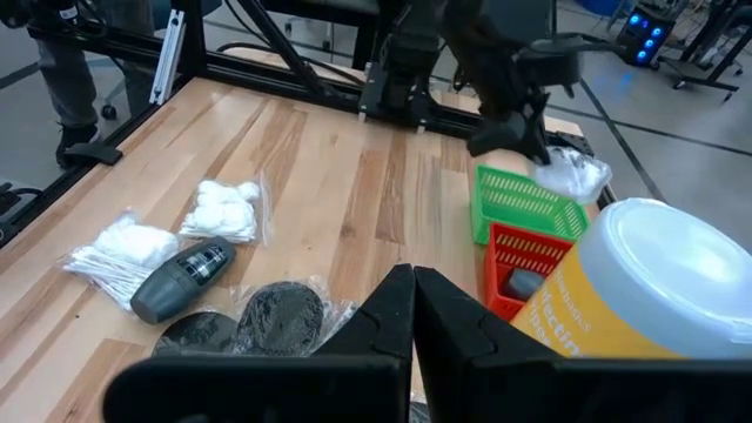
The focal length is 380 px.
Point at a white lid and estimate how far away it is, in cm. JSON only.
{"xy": [672, 274], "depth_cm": 21.4}
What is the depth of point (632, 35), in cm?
431.8
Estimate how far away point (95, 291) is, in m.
0.358
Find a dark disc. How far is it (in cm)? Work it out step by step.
Position in the image: (283, 313)
Edge pixels: (242, 316), (322, 321)
Span in the image = √((322 - 242)² + (321 - 316)²) = 80 px
True span ≈ 7.5 cm
Depth = focal length × true span / span in the image = 380 × 7.5 / 80 = 35.6 cm
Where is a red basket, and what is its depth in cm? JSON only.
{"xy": [525, 250], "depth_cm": 47.1}
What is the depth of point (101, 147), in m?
0.484
